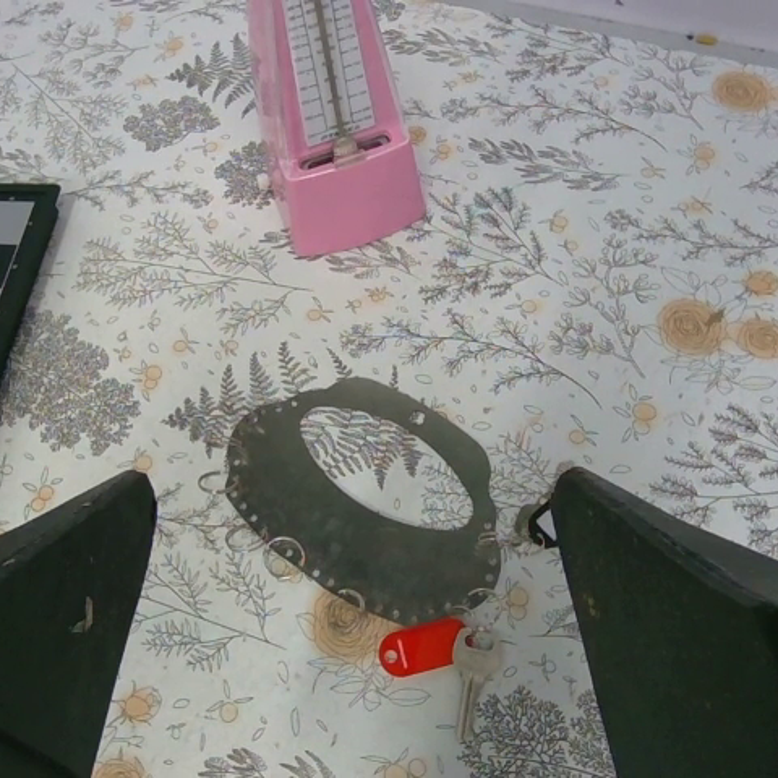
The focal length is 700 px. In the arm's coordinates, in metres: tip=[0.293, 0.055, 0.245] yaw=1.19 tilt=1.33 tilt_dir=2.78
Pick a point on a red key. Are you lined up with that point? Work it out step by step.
Red key: pixel (414, 649)
Where the gripper would land if lowered vertically: (403, 631)
Offset right in the image ≈ 0.006 m
Offset up in the image ≈ -0.009 m
Image right, in the arm's axes = (cos(yaw), sin(yaw)) = (cos(1.19), sin(1.19)) = (0.372, 0.928)
Image up, in the arm's axes = (-sin(yaw), cos(yaw)) = (-0.928, 0.372)
Move = offset right × image right + offset up × image up = 0.006 × (0.372, 0.928) + (-0.009) × (-0.928, 0.372) = (0.011, 0.002) m
New position = tip + move = (0.293, 0.055) + (0.011, 0.002) = (0.304, 0.057) m
Distance to move = √(0.011² + 0.002²) = 0.011 m
Lined up (within 0.02 m)? 0.011 < 0.02, so yes
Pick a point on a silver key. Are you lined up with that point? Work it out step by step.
Silver key: pixel (477, 657)
Where the gripper would land if lowered vertically: (403, 631)
Offset right in the image ≈ 0.037 m
Offset up in the image ≈ -0.013 m
Image right, in the arm's axes = (cos(yaw), sin(yaw)) = (cos(1.19), sin(1.19)) = (0.372, 0.928)
Image up, in the arm's axes = (-sin(yaw), cos(yaw)) = (-0.928, 0.372)
Move = offset right × image right + offset up × image up = 0.037 × (0.372, 0.928) + (-0.013) × (-0.928, 0.372) = (0.026, 0.029) m
New position = tip + move = (0.293, 0.055) + (0.026, 0.029) = (0.319, 0.084) m
Distance to move = √(0.026² + 0.029²) = 0.039 m
Lined up (within 0.02 m)? 0.039 ≥ 0.02, so no
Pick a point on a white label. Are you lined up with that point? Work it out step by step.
White label: pixel (323, 80)
Where the gripper would land if lowered vertically: (403, 631)
Offset right in the image ≈ -0.029 m
Offset up in the image ≈ 0.272 m
Image right, in the arm's axes = (cos(yaw), sin(yaw)) = (cos(1.19), sin(1.19)) = (0.372, 0.928)
Image up, in the arm's axes = (-sin(yaw), cos(yaw)) = (-0.928, 0.372)
Move = offset right × image right + offset up × image up = -0.029 × (0.372, 0.928) + 0.272 × (-0.928, 0.372) = (-0.263, 0.074) m
New position = tip + move = (0.293, 0.055) + (-0.263, 0.074) = (0.030, 0.129) m
Distance to move = √((-0.263)² + 0.074²) = 0.273 m
Lined up (within 0.02 m)? 0.273 ≥ 0.02, so no
